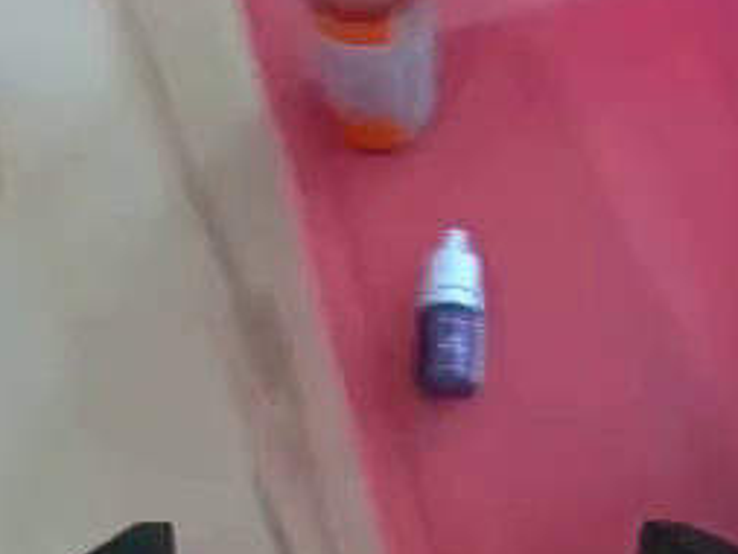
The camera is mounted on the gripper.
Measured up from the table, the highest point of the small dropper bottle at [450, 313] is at 2 cm.
